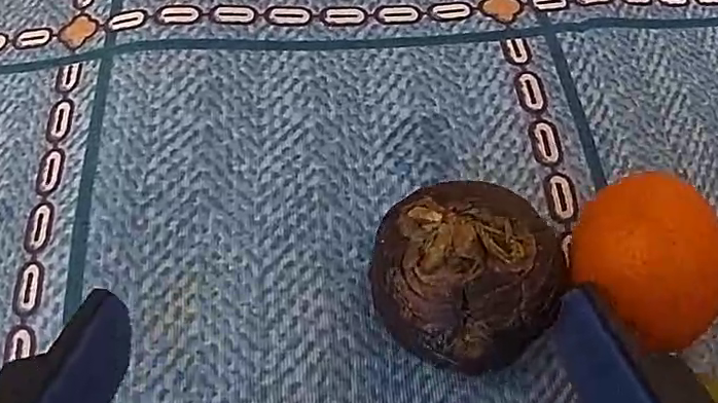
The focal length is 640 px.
### When swapping the orange at (650, 258) and the dark purple wrinkled fruit at (467, 292), which object travels toward the left of the frame: the orange at (650, 258) or the dark purple wrinkled fruit at (467, 292)?
the orange

### Imagine a barrier running down the right edge of the frame. Which would be nearer to it sideways, the dark purple wrinkled fruit at (467, 292) or the orange at (650, 258)?
the orange

